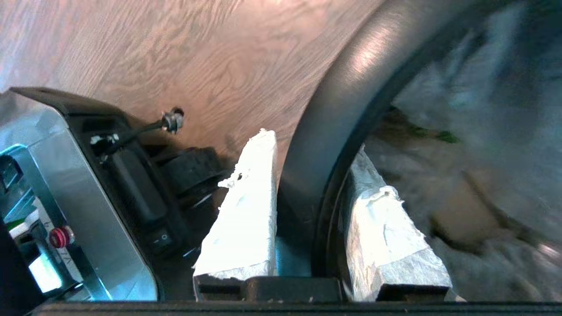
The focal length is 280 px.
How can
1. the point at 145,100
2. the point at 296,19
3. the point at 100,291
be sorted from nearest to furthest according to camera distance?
the point at 100,291 < the point at 296,19 < the point at 145,100

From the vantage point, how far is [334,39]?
0.446 m

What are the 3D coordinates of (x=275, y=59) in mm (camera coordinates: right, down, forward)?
(-12, -172, 485)

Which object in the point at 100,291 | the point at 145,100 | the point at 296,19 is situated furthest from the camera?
the point at 145,100

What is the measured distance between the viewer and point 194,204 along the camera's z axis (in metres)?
0.467

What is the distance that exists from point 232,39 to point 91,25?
1.180ft

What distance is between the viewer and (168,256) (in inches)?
13.59

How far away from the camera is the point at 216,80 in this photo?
0.530 metres

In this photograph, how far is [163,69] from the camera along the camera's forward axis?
0.567 metres

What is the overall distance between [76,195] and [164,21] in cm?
37.6

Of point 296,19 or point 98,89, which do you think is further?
point 98,89

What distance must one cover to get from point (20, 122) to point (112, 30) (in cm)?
33.4

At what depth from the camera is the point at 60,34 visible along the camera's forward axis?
0.660 metres

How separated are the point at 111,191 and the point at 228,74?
11.44 inches

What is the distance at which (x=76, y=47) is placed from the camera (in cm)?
64.9

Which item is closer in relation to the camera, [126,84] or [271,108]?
[271,108]

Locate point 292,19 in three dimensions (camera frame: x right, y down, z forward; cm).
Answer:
(1.7, -23.1, 46.4)

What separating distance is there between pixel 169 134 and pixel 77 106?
0.230 m

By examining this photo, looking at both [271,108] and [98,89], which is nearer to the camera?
[271,108]

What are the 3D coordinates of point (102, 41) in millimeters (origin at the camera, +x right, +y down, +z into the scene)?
(-394, -258, 615)

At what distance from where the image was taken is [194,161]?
1.526ft

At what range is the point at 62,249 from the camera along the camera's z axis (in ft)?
1.256

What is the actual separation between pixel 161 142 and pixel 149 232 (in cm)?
23.8
